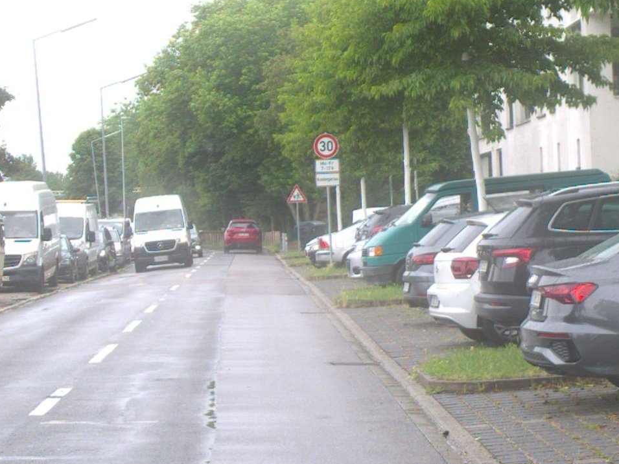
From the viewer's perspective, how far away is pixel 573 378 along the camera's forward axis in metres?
15.8

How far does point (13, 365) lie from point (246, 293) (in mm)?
27515

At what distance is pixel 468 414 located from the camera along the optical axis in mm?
17786

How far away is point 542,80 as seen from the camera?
36687 mm

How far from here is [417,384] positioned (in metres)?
21.3

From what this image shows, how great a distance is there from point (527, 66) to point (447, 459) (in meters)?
22.6

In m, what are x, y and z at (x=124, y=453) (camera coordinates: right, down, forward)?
(-1.26, 1.50, 15.10)

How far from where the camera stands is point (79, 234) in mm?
61324

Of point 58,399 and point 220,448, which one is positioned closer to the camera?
point 220,448

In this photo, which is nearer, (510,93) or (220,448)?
(220,448)

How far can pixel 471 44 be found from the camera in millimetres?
34621

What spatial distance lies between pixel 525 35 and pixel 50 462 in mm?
22412

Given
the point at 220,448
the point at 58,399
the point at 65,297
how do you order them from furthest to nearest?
1. the point at 65,297
2. the point at 58,399
3. the point at 220,448

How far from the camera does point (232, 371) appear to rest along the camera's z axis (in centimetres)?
2361

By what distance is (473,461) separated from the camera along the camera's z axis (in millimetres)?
14829

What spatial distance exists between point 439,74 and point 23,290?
752 inches

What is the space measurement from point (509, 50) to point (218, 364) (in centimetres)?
1259

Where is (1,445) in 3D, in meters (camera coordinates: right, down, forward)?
(-2.24, 1.55, 16.09)

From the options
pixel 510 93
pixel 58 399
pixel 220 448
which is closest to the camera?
pixel 220 448

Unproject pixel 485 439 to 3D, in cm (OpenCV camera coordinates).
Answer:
(126, 149, 1604)

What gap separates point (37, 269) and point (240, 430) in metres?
38.2

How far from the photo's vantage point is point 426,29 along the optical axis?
117 feet
